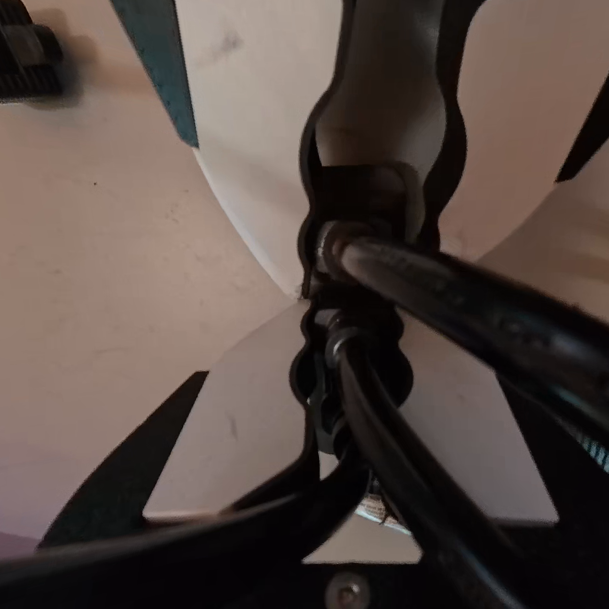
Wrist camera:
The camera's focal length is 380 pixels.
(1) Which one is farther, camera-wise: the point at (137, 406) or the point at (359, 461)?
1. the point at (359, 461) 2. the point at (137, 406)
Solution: 2
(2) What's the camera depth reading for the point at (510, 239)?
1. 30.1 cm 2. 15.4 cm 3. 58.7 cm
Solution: 2
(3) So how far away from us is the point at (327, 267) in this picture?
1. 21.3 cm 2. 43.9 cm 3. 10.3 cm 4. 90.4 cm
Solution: 3
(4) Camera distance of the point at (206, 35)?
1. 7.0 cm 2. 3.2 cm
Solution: 1
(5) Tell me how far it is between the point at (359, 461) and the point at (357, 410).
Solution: 1.1 cm
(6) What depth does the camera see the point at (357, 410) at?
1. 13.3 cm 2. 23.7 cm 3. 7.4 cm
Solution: 3
